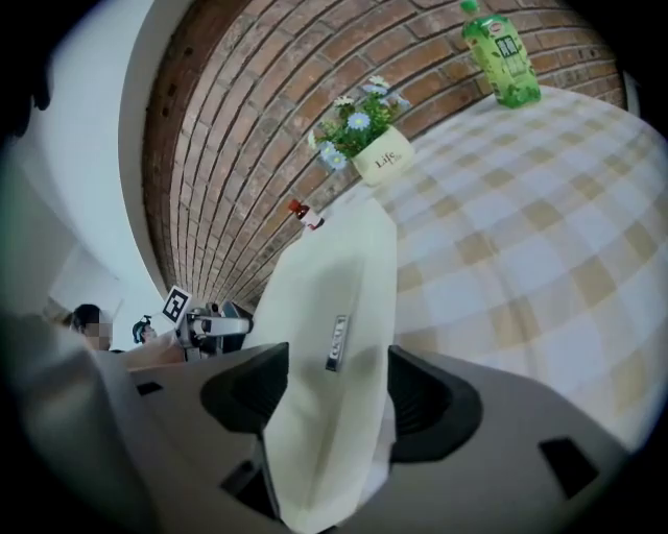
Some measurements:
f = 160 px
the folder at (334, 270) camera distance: 15.5 cm
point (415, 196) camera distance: 20.2 cm
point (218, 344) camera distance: 24.6 cm
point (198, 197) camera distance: 44.8 cm
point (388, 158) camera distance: 25.3 cm
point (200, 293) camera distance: 116.4 cm
